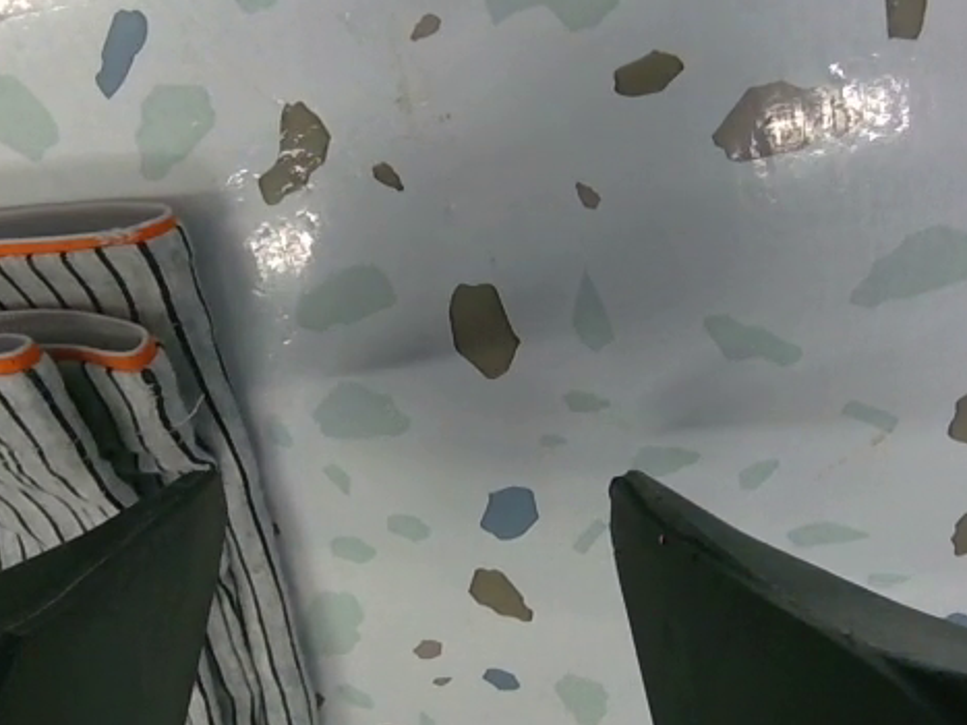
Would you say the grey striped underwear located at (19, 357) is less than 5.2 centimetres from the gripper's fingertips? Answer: no
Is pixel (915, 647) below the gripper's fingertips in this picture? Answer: yes
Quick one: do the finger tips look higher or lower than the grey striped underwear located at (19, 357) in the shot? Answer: lower
